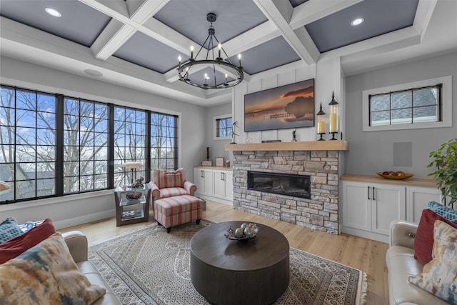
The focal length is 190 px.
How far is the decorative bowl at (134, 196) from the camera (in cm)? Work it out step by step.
Edges: (125, 196), (141, 195)
Actual size ≈ 30.1 cm
Apparent size = sqrt((141 - 125)^2 + (196 - 195)^2) = 16 px
Depth = focal length * actual size / apparent size = 190 * 30.1 / 16 = 357.4 cm
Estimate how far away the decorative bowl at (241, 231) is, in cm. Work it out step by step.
Edges: (226, 232), (259, 230)
Actual size ≈ 34.5 cm
Apparent size = sqrt((259 - 226)^2 + (232 - 230)^2) = 33 px
Depth = focal length * actual size / apparent size = 190 * 34.5 / 33 = 198.6 cm
